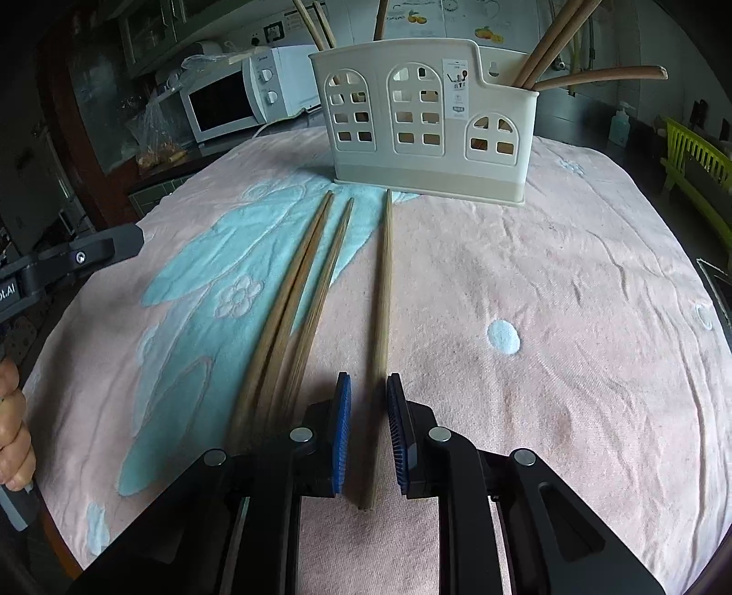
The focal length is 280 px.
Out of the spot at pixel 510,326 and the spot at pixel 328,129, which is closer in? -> spot at pixel 510,326
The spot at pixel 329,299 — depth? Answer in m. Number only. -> 0.169
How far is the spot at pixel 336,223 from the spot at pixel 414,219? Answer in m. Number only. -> 0.063
